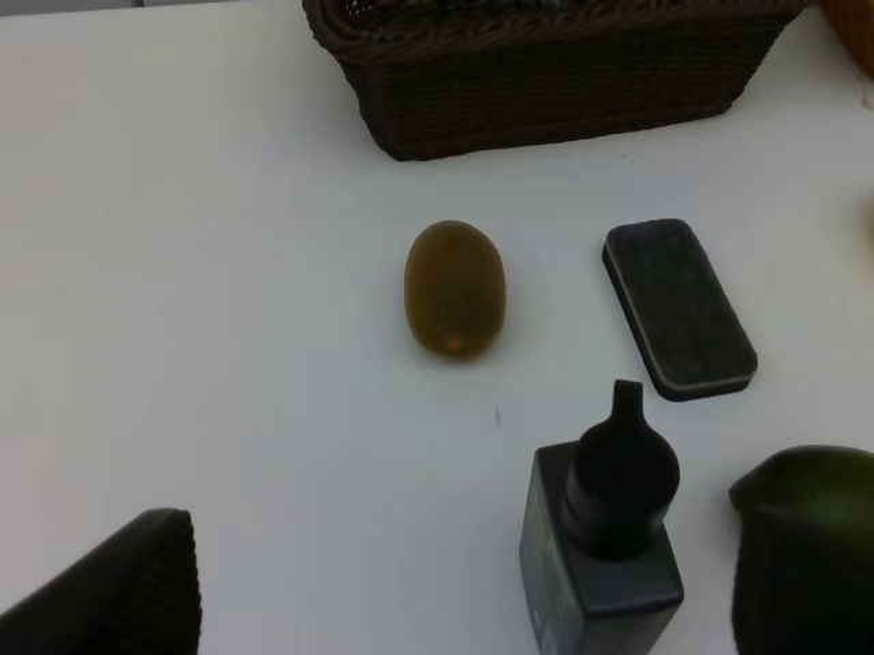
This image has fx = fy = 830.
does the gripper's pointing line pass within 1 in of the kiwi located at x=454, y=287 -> nope
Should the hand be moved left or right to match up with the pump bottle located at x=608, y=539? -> right
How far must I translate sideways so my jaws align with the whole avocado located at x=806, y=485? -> right: 0.150 m
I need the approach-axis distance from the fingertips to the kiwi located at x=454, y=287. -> 0.299 m
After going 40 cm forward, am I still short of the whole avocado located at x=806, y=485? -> nope
